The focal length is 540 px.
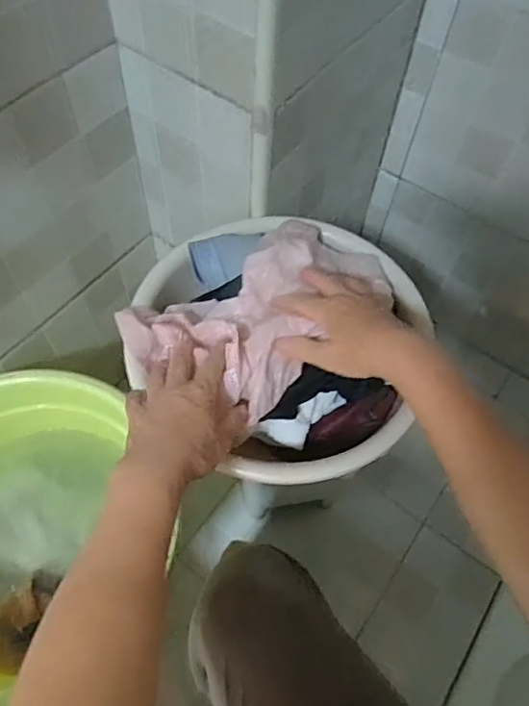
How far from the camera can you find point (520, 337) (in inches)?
39.88

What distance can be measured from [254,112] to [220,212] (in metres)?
0.177

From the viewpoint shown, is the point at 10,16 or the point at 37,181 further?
the point at 37,181

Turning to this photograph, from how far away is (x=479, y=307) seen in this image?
1.011 m

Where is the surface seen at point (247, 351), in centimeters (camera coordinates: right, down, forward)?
(-1.6, -0.1, 49.8)

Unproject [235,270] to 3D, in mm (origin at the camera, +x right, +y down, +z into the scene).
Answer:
(-32, -90, 589)

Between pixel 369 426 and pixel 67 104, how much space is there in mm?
474

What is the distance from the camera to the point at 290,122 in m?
0.579

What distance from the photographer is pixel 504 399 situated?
107.2 cm

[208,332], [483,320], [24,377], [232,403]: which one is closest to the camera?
[232,403]

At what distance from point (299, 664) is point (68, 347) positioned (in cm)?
57.1

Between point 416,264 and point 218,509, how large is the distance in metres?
0.591

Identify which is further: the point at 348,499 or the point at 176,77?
the point at 348,499

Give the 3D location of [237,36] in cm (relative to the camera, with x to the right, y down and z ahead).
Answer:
(-2.5, -28.6, 48.6)

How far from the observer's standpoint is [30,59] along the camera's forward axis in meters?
0.523

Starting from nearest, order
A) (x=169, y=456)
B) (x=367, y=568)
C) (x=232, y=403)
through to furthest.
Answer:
(x=169, y=456)
(x=232, y=403)
(x=367, y=568)

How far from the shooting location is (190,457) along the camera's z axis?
39.5 centimetres

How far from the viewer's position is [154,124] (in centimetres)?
66.4

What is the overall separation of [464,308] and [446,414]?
69.5 cm

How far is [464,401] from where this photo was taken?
0.398 m

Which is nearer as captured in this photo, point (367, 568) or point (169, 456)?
point (169, 456)

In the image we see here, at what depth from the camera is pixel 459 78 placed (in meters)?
0.764

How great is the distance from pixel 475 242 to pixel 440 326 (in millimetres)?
199
